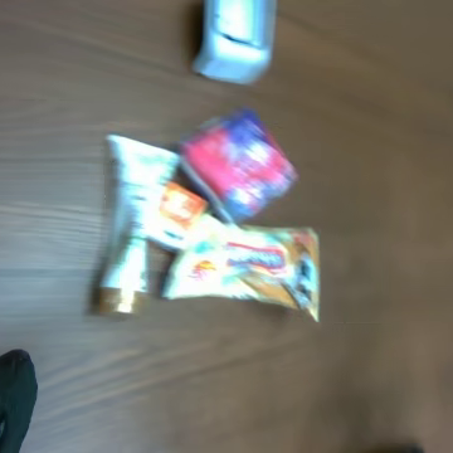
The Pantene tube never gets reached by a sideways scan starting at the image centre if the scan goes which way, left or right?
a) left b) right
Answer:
b
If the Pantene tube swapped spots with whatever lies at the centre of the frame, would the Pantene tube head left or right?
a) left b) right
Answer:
b
